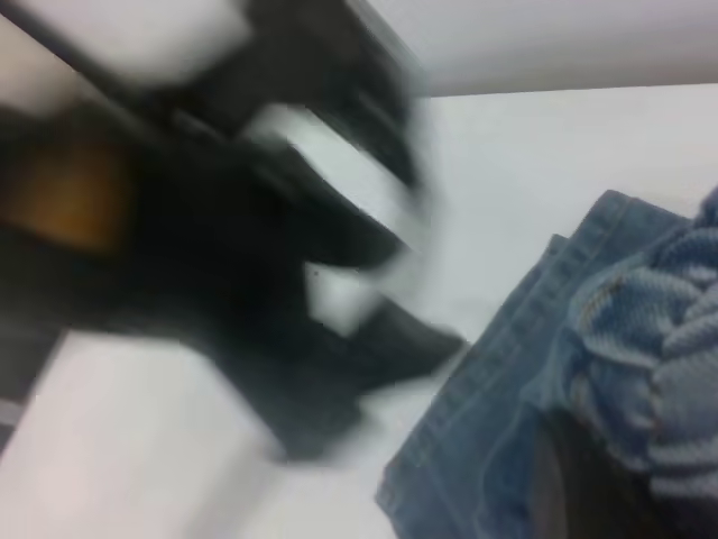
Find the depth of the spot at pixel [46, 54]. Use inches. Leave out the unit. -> 33.4
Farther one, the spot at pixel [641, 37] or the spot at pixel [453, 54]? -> spot at pixel [453, 54]
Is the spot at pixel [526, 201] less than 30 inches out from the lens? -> Yep.
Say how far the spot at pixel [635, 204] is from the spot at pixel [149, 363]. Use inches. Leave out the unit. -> 17.9
